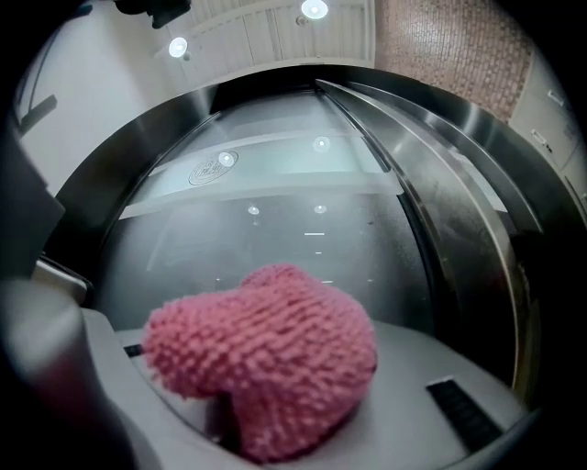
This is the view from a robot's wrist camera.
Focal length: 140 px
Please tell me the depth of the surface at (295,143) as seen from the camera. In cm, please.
roughly 27.2 cm
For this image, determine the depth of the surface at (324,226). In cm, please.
roughly 16.0 cm
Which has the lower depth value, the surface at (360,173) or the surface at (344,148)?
the surface at (360,173)
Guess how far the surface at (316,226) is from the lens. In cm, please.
roughly 16.1 cm
